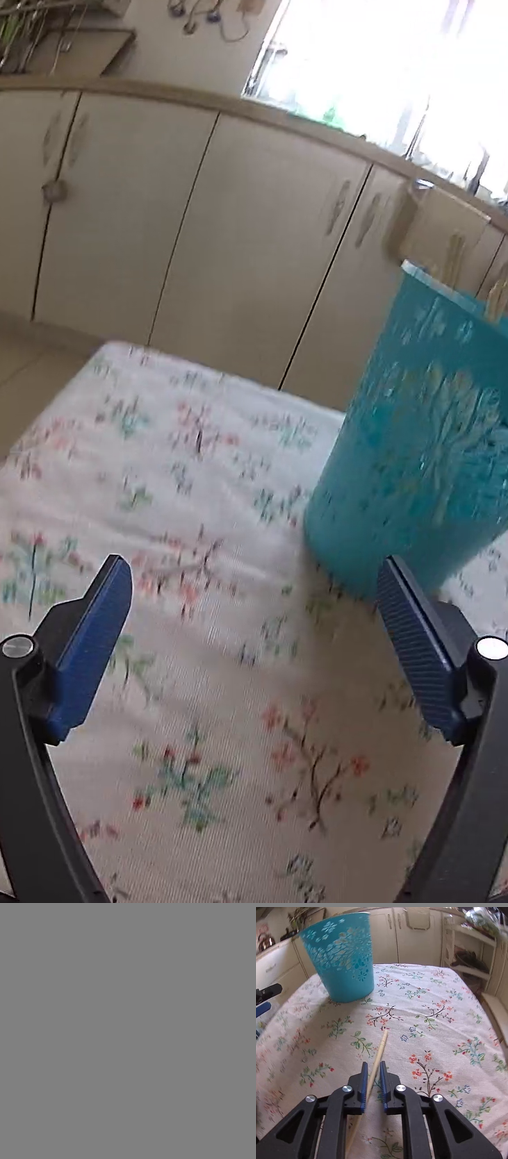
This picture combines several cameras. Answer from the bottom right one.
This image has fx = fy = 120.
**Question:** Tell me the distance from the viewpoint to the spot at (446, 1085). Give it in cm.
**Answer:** 10.3 cm

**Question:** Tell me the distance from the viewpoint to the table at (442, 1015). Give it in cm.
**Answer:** 16.8 cm

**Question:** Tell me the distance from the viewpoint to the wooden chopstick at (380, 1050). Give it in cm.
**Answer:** 14.1 cm

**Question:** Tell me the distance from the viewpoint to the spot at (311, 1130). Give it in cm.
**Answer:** 3.8 cm

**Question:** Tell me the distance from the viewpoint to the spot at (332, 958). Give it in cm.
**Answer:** 13.8 cm

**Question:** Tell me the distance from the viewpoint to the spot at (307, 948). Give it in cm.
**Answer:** 12.6 cm

